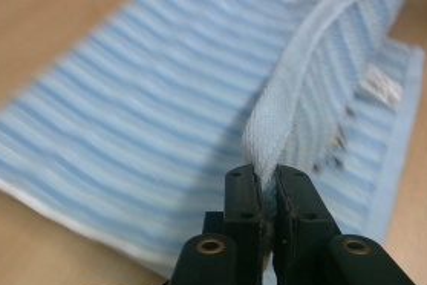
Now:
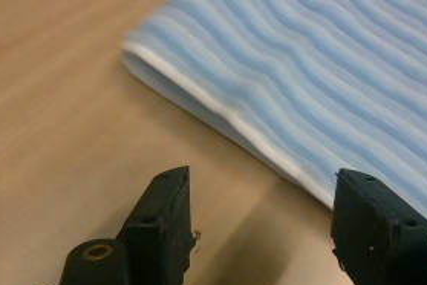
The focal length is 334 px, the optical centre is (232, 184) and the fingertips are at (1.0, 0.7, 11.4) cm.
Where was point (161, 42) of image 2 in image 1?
out of view
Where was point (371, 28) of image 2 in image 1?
[153, 106]
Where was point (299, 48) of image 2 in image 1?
[89, 132]
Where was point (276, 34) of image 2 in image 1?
[71, 126]
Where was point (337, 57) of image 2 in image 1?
[121, 134]
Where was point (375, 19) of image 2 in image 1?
[157, 98]
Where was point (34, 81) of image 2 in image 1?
out of view
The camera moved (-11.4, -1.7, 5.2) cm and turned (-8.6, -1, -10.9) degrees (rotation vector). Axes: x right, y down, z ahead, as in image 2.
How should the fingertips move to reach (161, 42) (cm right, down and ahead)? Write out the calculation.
Match in image 1: out of view, so can't triangulate
Estimated depth ≈ 15.5 cm
Right of the camera = (x − centre x) × depth ÷ focal length = (161 − 232) × 15.5 ÷ 334 = -3.3 cm
Down from the camera = (y − centre y) × depth ÷ focal length = (42 − 184) × 15.5 ÷ 334 = -6.6 cm
Offset = (right, down, depth) − fingertips = (-3.3, -6.6, 15.5) − (1.0, 0.7, 11.4) = (-4.3, -7.3, 4.1) cm
Would the fingertips close on that exact spot? no
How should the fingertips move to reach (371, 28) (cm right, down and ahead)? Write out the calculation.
Match in image 1: (153, 106)
Lens distortion: small
Corrected for the turn = (153, 106) rotated by (8.6, 1, 10.9) degrees = (177, 38)
Parallax in x = 177 − 371 = -194 px
Pixels from centre = 177 − 232 = -55 px
Depth = (focal length × move right − pixels from centre × move ahead) ÷ parallax = (334 × (-11.4) − (-55) × 5.2) ÷ (-194) = (-3807.6 − (-286)) ÷ (-194) = -3521.6 ÷ (-194) = 18.2 cm
Right of the camera = (x − centre x) × depth ÷ focal length = (371 − 232) × 18.2 ÷ 334 = 7.6 cm
Down from the camera = (y − centre y) × depth ÷ focal length = (28 − 184) × 18.2 ÷ 334 = -8.5 cm
Offset = (right, down, depth) − fingertips = (7.6, -8.5, 18.2) − (1.0, 0.7, 11.4) = (6.6, -9.2, 6.8) cm
Would the fingertips close on that exact spot? no
